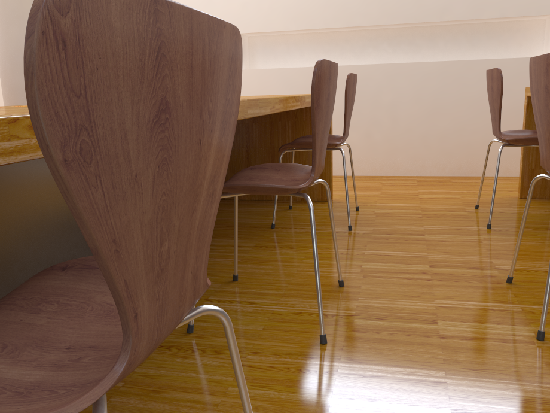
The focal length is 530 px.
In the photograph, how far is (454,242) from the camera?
2174mm

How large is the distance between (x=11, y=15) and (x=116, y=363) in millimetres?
2234

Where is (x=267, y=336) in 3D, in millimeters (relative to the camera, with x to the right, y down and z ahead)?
(-20, 340, 1380)

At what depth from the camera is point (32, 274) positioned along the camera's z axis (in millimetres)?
1644

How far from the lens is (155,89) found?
40 centimetres

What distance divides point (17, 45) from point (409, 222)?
75.0 inches

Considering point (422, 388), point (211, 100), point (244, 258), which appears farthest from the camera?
point (244, 258)

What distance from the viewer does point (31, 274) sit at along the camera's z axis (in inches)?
64.6

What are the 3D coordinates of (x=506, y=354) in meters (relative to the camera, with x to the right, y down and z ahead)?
(0.55, 0.35, 1.25)

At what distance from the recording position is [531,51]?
3702mm

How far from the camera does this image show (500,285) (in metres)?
1.68

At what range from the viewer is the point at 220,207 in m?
2.97

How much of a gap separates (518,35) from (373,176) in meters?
1.38

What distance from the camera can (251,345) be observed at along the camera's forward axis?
1.34 meters

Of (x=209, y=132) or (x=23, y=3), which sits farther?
(x=23, y=3)

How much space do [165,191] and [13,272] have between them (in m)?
1.33

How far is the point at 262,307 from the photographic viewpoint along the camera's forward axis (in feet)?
5.14

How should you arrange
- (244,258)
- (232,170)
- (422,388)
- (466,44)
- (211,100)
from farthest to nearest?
(466,44) → (232,170) → (244,258) → (422,388) → (211,100)

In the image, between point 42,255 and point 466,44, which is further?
point 466,44

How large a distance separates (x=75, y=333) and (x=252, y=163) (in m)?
2.56

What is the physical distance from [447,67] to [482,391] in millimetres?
2968

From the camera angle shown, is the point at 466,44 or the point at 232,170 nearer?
the point at 232,170

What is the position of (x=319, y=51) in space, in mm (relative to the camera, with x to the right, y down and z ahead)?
(336, -1172, 4026)
